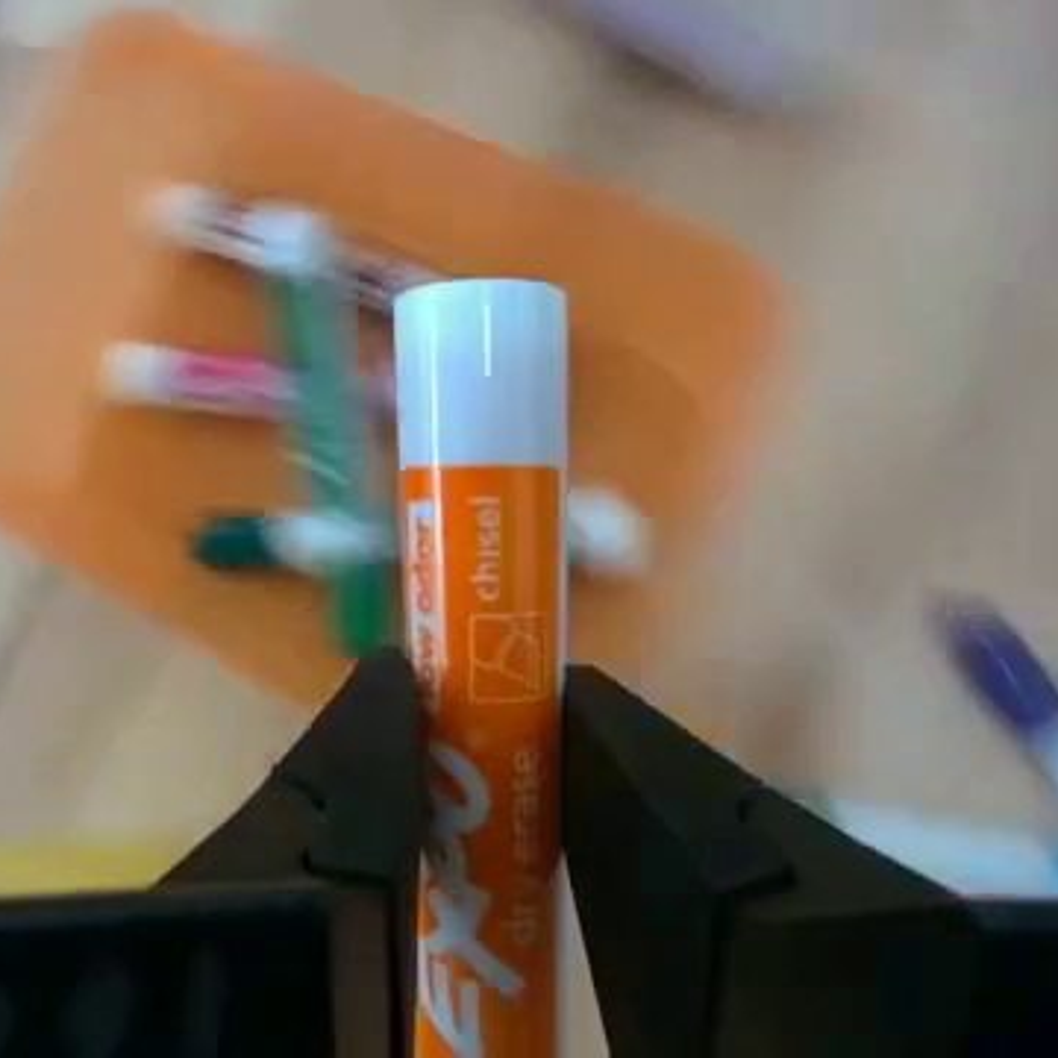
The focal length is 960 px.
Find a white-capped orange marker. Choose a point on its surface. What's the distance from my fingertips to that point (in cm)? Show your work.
Where the fingertips would meet: pixel (502, 704), depth ≈ 11.0 cm
White-capped orange marker: pixel (483, 559), depth ≈ 9.3 cm
Ahead = object depth - fingertip depth = 9.3 - 11.0 = -1.7 cm
Right of the fingertips ≈ -0.3 cm
Down from the fingertips ≈ -1.7 cm
Straight-line distance = √(ahead² + right² + down²) = √((-1.7)² + (-0.3)² + (-1.7)²) = 2.4 cm
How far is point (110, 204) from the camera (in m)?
0.27
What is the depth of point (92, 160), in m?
0.26
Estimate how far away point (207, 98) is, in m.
0.30
